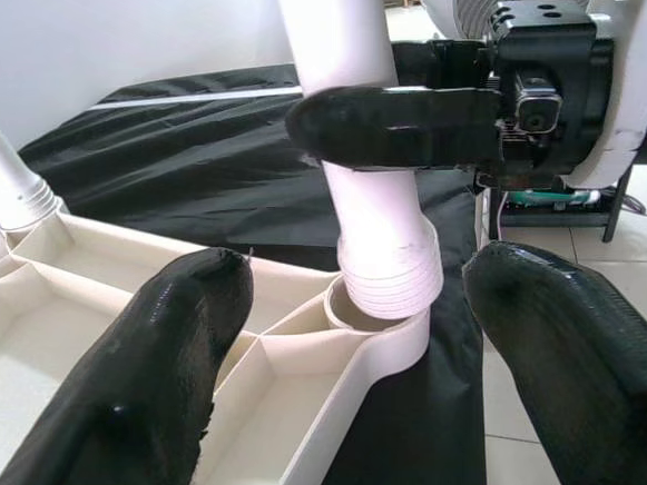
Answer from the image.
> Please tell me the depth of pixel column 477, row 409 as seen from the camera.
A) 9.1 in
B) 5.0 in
A) 9.1 in
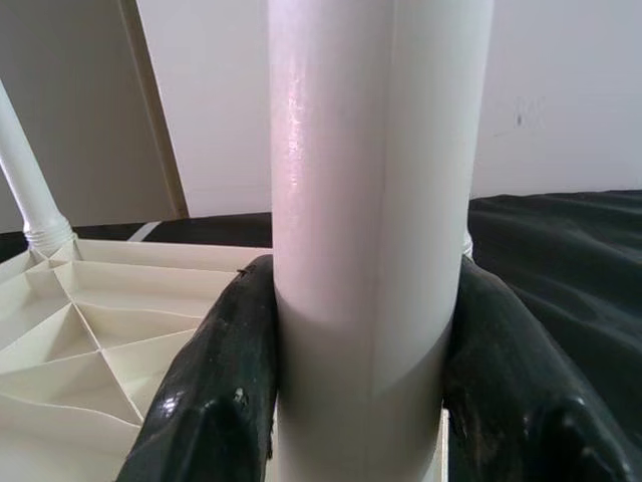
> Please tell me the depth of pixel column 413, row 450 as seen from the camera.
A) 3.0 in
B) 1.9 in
A) 3.0 in
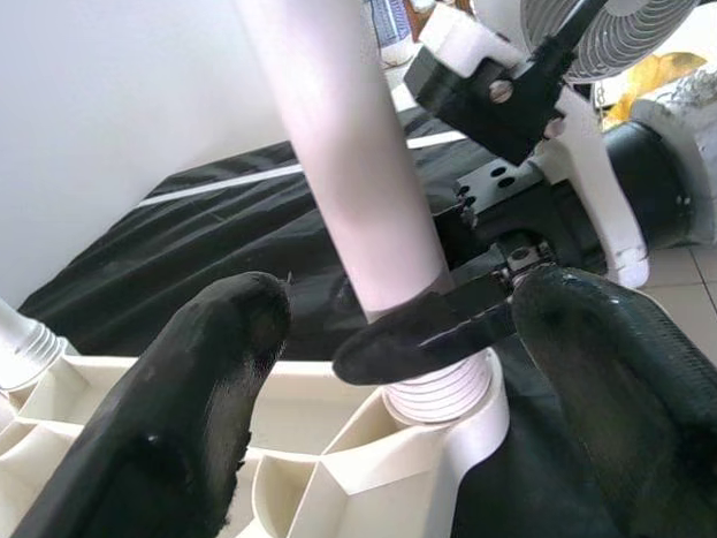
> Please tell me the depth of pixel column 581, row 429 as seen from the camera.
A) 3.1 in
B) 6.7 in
A) 3.1 in
